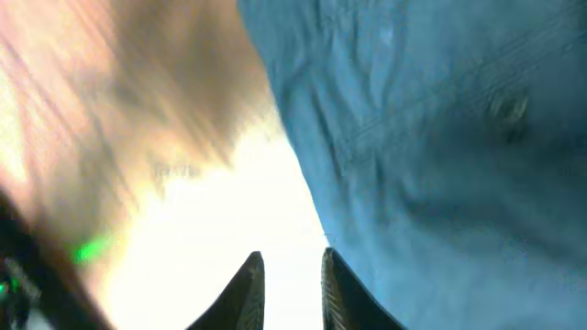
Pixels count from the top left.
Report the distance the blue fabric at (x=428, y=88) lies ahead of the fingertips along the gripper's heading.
about 7.9 centimeters

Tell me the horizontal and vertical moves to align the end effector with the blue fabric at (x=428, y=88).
right 6.9 centimeters, then up 4.4 centimeters

